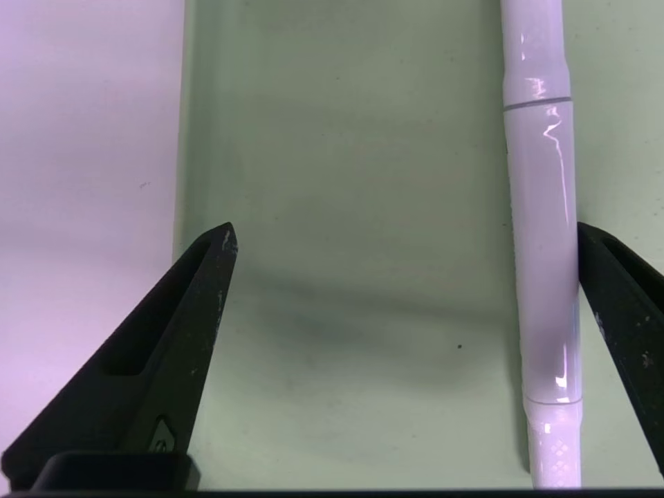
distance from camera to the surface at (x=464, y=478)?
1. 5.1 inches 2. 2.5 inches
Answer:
1
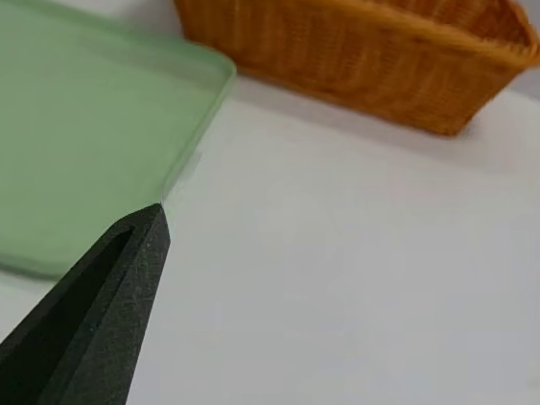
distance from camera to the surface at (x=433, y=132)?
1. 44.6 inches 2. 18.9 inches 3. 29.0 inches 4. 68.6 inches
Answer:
2
